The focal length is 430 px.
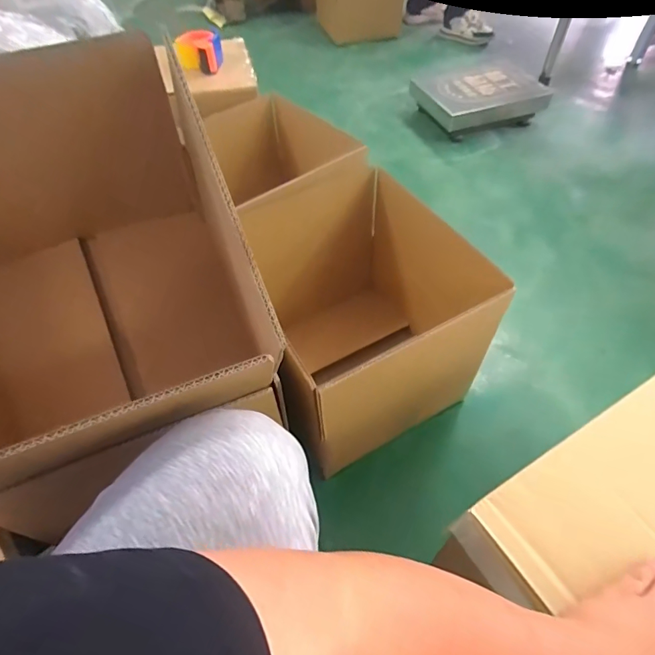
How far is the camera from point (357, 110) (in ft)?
5.420

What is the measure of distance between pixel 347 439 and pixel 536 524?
335 mm

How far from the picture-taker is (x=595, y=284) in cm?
108.8

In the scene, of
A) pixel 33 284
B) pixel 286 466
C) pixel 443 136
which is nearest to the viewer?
pixel 286 466

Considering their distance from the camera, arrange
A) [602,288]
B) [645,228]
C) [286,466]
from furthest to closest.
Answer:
1. [645,228]
2. [602,288]
3. [286,466]

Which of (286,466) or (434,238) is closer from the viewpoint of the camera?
(286,466)

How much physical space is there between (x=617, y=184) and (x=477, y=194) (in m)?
0.440

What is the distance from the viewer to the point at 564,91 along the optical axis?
1714 mm

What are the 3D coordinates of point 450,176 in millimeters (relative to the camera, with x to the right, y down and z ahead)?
(385, -473, 1355)

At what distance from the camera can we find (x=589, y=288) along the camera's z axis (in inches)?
42.54

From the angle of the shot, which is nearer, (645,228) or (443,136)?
(645,228)

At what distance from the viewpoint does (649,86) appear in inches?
69.89

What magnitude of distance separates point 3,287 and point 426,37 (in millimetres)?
2096

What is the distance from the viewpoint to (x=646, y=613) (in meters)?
0.365

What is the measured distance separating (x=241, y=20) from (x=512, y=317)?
213.6cm

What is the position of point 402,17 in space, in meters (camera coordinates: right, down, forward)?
(0.343, -1.421, 1.986)

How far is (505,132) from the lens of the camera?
1499 millimetres

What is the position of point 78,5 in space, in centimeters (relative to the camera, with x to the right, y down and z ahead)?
(-70.2, -90.7, 121.8)

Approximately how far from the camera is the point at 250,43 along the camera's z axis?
204.5 cm

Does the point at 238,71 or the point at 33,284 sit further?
the point at 238,71

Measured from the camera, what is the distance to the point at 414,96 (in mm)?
1619

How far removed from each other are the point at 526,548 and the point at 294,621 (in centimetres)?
30.8

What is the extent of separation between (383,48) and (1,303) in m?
1.993
